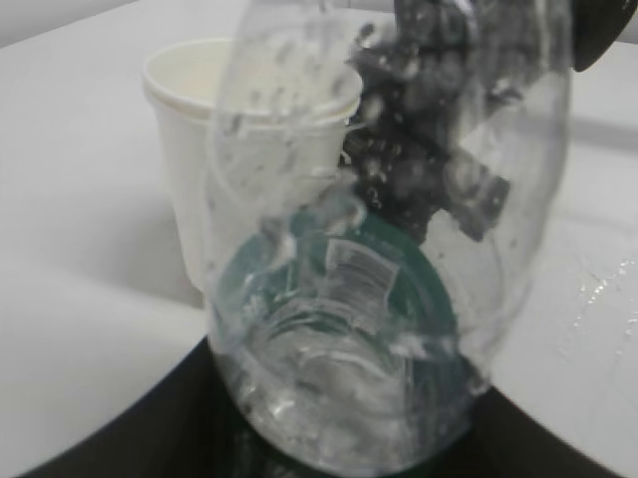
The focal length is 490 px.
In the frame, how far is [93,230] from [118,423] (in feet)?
0.61

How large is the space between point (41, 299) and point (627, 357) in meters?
0.23

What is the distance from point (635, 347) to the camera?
19.6cm

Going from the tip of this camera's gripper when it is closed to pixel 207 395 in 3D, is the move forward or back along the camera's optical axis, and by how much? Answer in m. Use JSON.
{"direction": "back", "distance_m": 0.029}

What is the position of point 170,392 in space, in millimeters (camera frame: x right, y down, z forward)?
(-26, 30, 86)

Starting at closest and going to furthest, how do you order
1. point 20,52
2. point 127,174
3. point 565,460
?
point 565,460 < point 127,174 < point 20,52

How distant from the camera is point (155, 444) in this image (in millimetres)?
71

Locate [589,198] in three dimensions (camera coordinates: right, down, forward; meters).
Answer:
(0.157, -0.014, 0.288)

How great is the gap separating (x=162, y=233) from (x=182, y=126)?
97 millimetres

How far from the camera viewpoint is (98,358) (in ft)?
0.59

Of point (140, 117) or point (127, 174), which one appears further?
point (140, 117)

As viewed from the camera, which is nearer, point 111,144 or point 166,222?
point 166,222

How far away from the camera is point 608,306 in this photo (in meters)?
0.21

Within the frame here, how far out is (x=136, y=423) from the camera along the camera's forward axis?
0.08 m

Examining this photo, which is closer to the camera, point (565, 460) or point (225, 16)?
point (565, 460)

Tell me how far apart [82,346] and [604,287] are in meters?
0.22

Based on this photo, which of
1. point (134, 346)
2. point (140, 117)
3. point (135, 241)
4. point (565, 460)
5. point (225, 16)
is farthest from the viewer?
point (225, 16)

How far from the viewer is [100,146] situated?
0.31 m

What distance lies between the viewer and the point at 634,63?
20.01 inches

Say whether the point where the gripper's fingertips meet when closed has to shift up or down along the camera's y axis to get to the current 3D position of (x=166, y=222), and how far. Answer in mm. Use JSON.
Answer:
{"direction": "up", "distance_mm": 32}

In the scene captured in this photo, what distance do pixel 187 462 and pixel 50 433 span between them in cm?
10.2

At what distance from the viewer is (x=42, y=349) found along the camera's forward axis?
0.598 feet

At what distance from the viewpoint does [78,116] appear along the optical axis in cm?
34.9

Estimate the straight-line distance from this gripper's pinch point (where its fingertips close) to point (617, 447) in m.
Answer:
0.11

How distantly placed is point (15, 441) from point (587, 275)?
237 millimetres

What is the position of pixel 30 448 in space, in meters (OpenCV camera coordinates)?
(-0.088, 0.069, 0.151)

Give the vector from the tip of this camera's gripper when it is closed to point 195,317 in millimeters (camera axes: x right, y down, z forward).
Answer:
(-52, 6, 78)
